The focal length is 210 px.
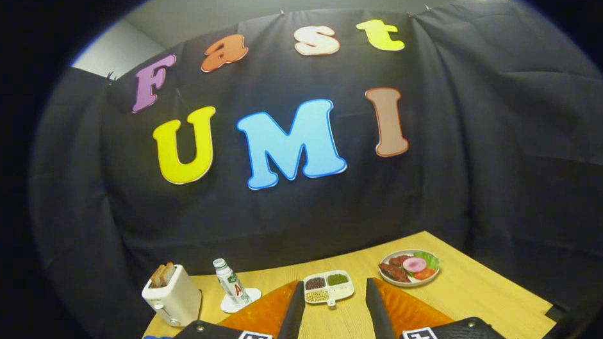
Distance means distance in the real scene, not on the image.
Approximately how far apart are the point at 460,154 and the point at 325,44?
0.78 meters

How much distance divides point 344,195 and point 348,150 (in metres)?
0.18

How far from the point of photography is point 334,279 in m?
0.56

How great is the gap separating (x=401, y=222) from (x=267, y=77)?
852mm

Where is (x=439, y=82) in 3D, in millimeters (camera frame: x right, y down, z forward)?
(575, -478, 687)

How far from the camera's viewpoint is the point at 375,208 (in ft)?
2.41

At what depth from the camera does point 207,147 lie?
2.311 feet

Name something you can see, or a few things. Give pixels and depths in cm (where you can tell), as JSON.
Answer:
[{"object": "white toaster", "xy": [172, 295]}, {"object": "white coaster", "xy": [252, 295]}, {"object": "wooden table", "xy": [484, 300], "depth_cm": 24.8}]

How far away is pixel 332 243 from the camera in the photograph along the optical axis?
726 mm

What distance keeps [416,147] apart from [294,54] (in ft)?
2.15

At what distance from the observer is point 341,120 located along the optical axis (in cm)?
71.6

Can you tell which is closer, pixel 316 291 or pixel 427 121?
pixel 316 291

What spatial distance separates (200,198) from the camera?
0.70m

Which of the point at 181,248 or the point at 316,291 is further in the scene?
the point at 181,248

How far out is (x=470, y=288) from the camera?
0.33 meters

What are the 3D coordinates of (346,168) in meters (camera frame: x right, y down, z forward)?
(0.158, -0.004, 0.721)

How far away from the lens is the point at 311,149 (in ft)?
2.33
